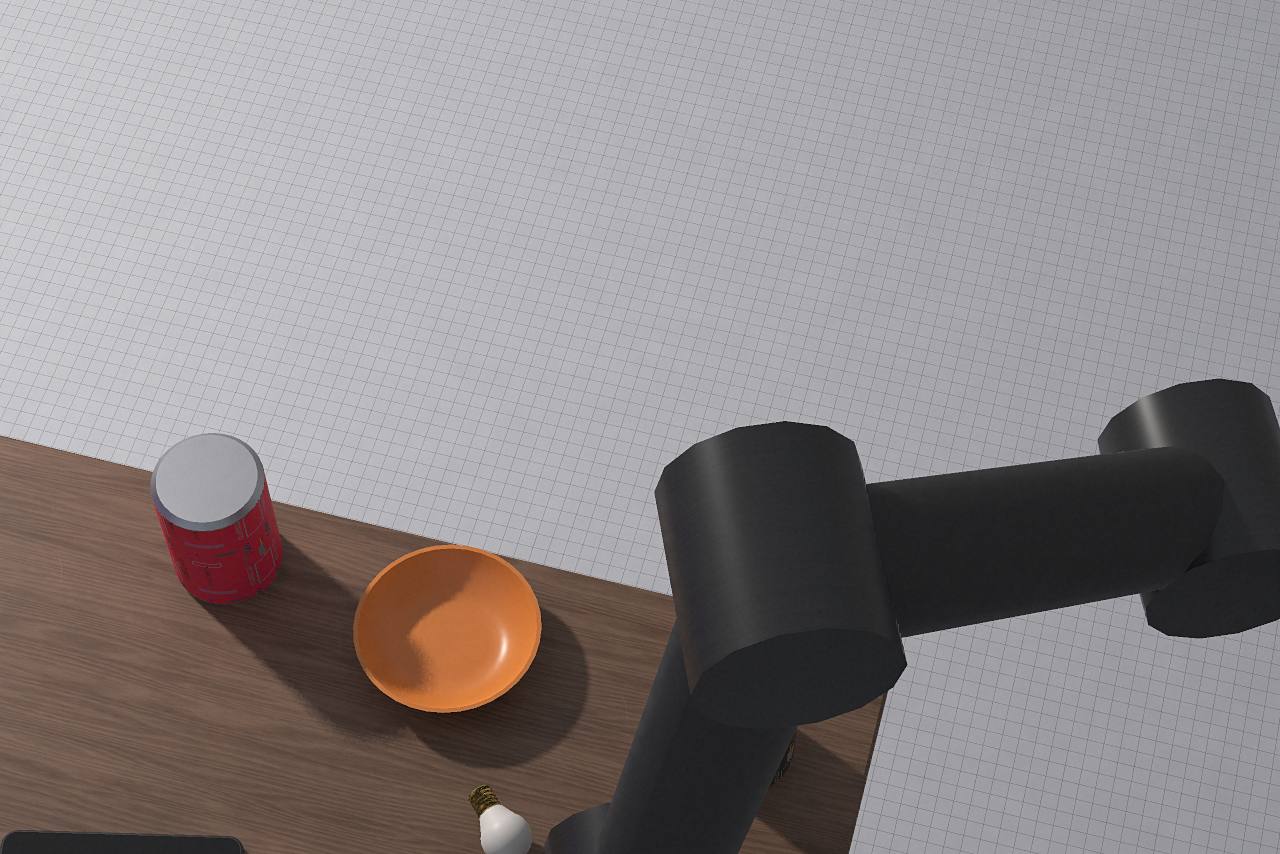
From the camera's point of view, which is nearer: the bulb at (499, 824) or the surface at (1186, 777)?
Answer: The bulb at (499, 824)
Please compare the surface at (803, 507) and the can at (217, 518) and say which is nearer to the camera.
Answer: The surface at (803, 507)
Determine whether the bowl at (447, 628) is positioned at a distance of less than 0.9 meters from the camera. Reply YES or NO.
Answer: NO
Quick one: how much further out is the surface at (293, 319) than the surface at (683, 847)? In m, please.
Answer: 1.50 meters
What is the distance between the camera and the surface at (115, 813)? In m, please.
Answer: 1.67 meters
